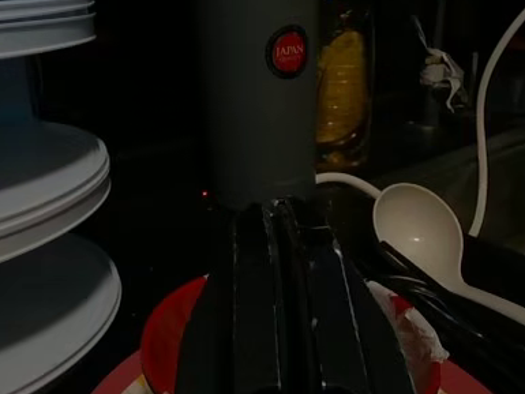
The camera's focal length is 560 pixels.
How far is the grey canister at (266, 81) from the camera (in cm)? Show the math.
Physical size: about 10.2 cm
Endpoints: (204, 84), (315, 80)
Size in the image = sqrt((315 - 204)^2 + (84 - 80)^2) = 111 px
Distance from the camera = focal length * physical size / size in the image = 560 * 10.2 / 111 = 51.5 cm
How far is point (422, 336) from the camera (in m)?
0.23
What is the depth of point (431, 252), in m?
0.42
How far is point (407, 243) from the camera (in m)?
0.42
